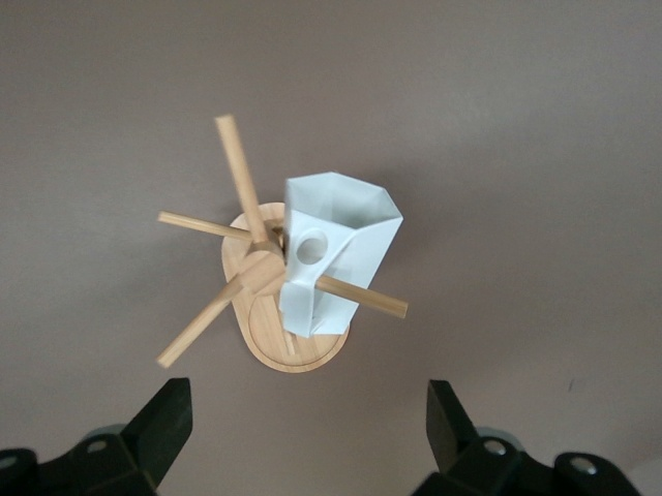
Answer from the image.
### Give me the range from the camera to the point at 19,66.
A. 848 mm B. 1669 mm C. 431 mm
C

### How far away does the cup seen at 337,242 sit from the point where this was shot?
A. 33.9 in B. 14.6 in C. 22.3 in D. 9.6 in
D

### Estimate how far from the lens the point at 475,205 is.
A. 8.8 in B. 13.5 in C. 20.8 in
C

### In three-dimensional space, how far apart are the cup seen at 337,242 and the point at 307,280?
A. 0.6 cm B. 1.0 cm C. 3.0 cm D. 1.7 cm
C

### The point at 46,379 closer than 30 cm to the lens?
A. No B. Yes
A

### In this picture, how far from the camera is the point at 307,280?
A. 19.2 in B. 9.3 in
B

